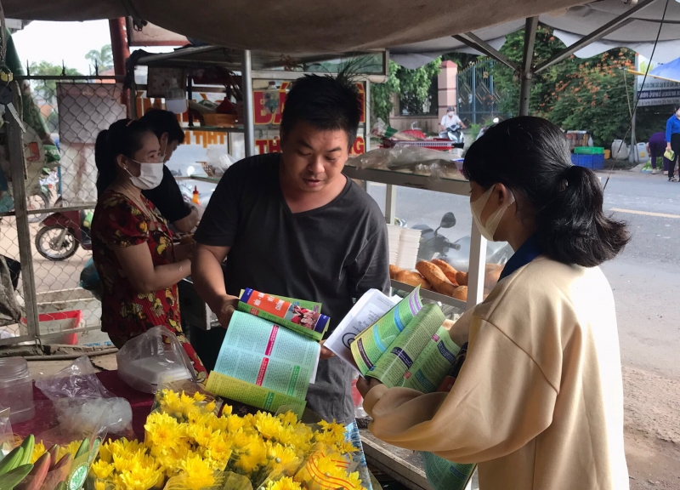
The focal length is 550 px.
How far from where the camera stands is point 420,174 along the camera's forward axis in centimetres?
236

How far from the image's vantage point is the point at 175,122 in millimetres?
2650

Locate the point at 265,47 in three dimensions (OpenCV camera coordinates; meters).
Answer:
(-0.28, -0.74, 2.08)

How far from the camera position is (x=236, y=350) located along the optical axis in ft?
4.16

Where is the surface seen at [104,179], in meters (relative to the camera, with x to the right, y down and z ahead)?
(-0.98, -0.27, 2.30)

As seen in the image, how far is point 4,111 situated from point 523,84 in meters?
3.04

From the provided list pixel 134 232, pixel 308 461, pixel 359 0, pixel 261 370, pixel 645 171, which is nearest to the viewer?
pixel 308 461

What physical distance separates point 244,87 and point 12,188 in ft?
5.76

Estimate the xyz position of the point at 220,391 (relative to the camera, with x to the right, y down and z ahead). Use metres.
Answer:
(-0.27, 0.34, 1.27)

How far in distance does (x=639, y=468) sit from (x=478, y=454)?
2701mm

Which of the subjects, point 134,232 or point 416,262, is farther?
point 416,262

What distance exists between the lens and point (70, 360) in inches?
120

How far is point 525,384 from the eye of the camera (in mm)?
1010

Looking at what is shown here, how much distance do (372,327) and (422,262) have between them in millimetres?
1474

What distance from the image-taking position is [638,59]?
13414 mm

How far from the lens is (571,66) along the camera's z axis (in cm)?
1689

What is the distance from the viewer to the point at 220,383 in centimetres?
127

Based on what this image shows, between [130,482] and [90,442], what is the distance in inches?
6.1

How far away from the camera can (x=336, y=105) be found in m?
1.61

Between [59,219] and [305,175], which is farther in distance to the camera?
[59,219]

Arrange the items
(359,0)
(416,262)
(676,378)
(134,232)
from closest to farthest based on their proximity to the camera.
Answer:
1. (359,0)
2. (134,232)
3. (416,262)
4. (676,378)

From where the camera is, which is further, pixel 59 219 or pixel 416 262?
pixel 59 219

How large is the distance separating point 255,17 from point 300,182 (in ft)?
1.88
